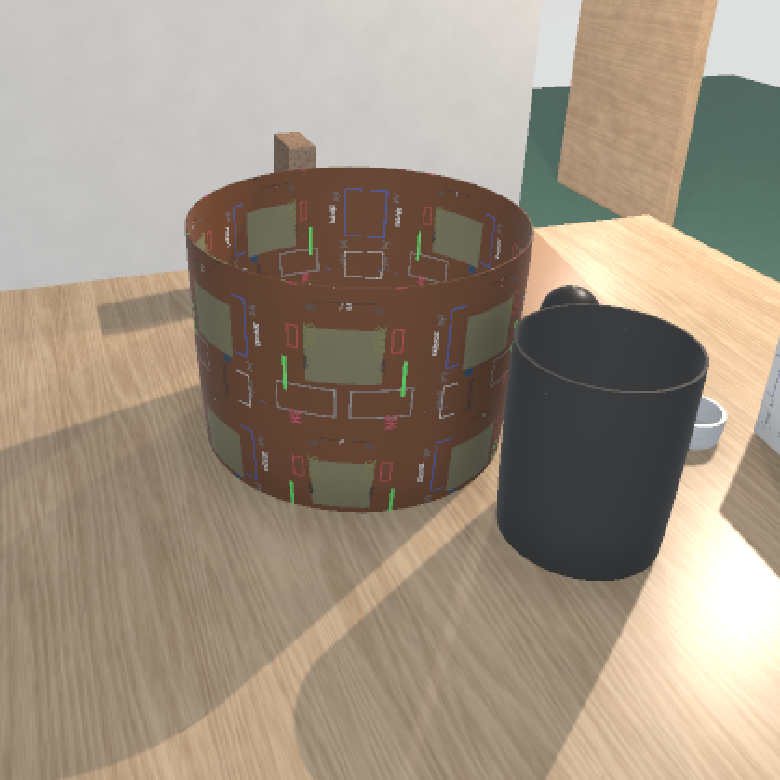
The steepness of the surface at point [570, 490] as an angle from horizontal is 89°.
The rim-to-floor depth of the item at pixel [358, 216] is 17.0 centimetres.
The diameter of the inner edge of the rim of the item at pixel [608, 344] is 11.1 centimetres.
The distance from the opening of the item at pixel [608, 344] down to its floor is 13.9 centimetres.
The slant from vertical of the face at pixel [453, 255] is 2°.
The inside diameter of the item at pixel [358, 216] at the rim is 24.9 centimetres.
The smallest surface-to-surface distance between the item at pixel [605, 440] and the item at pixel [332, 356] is 1.6 centimetres.
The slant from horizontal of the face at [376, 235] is 88°.
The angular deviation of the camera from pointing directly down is 59°.
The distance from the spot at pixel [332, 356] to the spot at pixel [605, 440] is 17.0 centimetres.
